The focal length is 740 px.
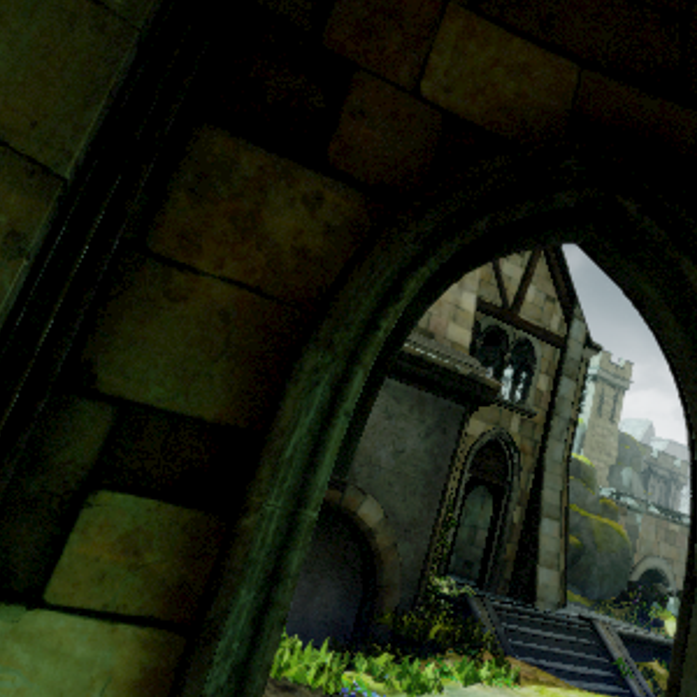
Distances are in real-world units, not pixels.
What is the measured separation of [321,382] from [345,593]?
1231 cm

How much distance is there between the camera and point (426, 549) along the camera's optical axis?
1419 cm

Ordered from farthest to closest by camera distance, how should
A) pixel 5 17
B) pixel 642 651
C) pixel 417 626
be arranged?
pixel 642 651 → pixel 417 626 → pixel 5 17

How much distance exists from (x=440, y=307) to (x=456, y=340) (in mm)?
750

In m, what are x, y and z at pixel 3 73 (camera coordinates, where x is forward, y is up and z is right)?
(1.54, 0.56, -0.68)

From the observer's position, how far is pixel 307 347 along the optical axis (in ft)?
6.97

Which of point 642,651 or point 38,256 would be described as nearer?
point 38,256

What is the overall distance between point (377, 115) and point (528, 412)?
17.5 meters

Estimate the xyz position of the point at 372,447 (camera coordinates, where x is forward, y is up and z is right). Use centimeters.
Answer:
(1372, -168, 53)

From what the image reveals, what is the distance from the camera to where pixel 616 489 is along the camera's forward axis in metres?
58.8

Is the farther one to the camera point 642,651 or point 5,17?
point 642,651

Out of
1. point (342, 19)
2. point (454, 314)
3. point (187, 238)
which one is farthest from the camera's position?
point (454, 314)

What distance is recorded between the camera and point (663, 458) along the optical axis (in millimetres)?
65762

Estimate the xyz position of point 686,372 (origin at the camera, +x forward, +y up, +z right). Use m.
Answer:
(2.58, -0.09, 1.23)

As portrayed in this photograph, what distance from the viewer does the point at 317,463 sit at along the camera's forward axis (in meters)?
2.17

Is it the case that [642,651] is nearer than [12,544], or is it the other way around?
[12,544]

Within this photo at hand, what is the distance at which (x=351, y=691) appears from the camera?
1108 cm

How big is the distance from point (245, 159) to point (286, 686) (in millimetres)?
9085

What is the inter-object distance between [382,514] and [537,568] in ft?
20.8

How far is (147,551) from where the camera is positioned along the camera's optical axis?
2031 mm

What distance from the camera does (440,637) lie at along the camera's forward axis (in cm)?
1328

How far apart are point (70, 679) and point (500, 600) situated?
59.4ft

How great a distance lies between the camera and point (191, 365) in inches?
82.1
